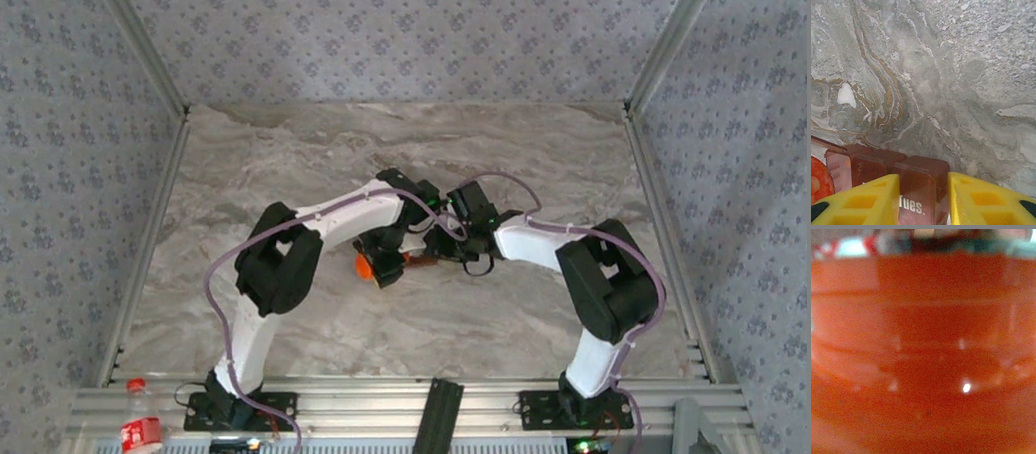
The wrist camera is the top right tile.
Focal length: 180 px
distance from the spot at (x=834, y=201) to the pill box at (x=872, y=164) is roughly 3.9 cm
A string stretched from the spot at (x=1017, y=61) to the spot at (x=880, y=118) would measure 8.8 cm.
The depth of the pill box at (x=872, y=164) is 10.3 cm.
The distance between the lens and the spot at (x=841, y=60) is 14.0 cm.
